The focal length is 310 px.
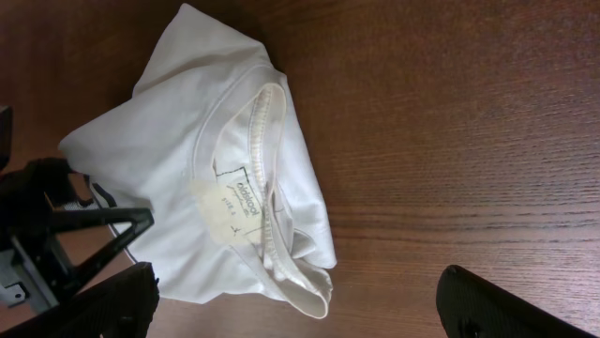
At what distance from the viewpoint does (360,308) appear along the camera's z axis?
25.9 centimetres

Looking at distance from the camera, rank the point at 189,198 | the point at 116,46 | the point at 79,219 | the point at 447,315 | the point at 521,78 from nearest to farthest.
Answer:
the point at 447,315
the point at 521,78
the point at 79,219
the point at 189,198
the point at 116,46

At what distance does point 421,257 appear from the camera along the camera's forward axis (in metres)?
0.226

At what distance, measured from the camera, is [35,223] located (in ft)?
0.602

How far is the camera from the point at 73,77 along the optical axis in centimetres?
31.6

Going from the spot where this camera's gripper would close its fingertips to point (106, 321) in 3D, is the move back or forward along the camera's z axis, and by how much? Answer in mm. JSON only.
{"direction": "back", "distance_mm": 24}

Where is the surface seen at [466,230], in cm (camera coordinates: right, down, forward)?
(11.7, 4.3, 20.9)

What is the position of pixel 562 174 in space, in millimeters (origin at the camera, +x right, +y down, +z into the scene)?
(158, 4, 180)

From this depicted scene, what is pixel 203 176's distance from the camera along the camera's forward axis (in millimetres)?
226

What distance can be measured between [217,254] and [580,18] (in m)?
0.280

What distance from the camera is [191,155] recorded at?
0.221m

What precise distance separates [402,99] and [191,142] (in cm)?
14.9

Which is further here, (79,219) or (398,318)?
(398,318)

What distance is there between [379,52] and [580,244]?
17.3 cm

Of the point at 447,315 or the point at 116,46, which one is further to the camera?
the point at 116,46

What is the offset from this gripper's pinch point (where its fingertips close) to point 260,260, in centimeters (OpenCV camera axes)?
(-3.0, 4.0, 15.2)

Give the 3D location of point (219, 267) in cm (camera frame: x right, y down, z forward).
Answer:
(-6.6, 8.4, 25.8)

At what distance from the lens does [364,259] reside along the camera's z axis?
0.804 ft

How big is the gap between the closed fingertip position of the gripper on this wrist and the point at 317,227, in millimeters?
133

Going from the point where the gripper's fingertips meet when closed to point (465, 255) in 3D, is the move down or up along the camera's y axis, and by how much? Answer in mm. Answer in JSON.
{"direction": "down", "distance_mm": 27}

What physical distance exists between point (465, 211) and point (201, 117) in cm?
19.3

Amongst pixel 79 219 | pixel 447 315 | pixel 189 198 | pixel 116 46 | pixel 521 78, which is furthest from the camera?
pixel 116 46

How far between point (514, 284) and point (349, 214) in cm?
12.1

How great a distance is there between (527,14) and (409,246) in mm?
162

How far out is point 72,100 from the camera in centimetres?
32.6

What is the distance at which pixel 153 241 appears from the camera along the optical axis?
0.251 m

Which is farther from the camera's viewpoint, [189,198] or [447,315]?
[189,198]
